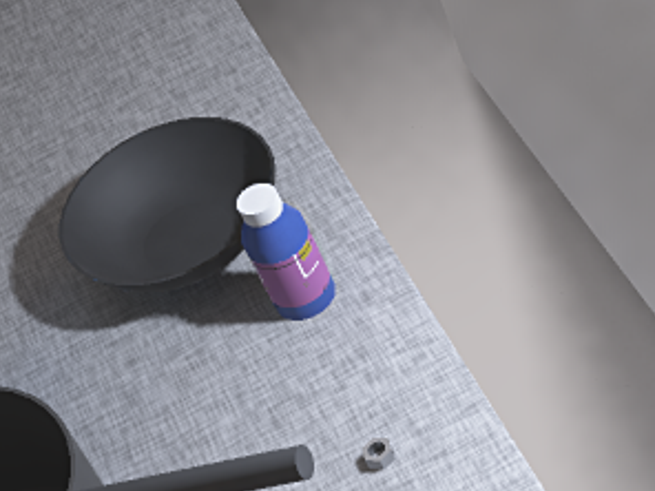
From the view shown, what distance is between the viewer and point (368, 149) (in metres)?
2.671

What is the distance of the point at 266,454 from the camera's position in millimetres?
1174

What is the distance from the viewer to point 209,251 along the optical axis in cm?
152.0

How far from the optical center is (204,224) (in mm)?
1543

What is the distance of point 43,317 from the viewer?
5.038 ft

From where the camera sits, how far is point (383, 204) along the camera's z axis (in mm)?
2587

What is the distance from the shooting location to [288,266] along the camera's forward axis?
55.23 inches
